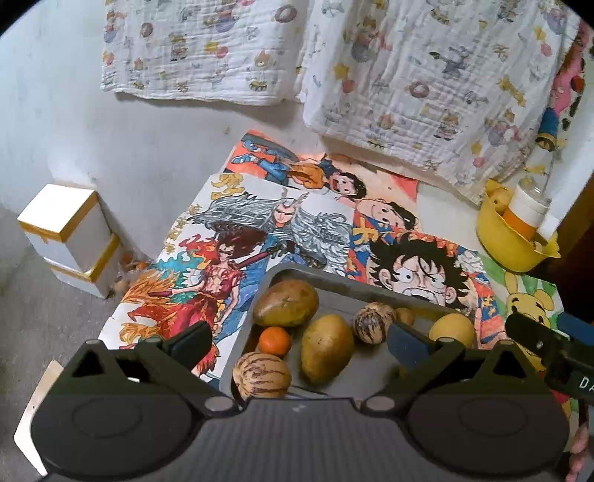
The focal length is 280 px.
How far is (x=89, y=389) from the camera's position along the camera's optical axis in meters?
0.051

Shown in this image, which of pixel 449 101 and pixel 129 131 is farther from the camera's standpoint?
pixel 129 131

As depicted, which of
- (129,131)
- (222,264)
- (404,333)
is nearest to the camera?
(404,333)

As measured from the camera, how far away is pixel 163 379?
6.5cm

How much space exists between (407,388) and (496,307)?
1.333 ft

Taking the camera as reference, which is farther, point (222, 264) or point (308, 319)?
point (222, 264)

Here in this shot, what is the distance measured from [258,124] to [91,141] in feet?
1.858

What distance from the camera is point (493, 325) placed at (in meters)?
0.329

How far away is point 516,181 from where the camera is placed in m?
0.454

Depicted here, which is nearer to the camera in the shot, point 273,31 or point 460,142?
point 273,31

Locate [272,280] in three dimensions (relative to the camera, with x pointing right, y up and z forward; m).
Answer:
(-0.033, -0.030, 0.337)

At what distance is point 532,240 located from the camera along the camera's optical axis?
0.402 meters

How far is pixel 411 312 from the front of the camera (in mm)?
327

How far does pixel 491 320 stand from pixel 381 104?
1.330 ft

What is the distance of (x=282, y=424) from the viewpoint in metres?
0.051

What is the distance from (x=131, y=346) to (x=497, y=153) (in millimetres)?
674

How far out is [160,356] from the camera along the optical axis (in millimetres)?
79

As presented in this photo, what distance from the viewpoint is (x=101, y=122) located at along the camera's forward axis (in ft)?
1.842

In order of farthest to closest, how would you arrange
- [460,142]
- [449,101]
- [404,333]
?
[460,142] > [449,101] > [404,333]

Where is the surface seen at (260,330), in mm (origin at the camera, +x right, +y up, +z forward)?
(-43, -81, 292)

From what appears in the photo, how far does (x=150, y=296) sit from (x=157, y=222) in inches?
24.50

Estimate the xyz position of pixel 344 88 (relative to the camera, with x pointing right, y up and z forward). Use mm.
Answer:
(75, 278, 388)

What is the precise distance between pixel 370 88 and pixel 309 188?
21.8cm
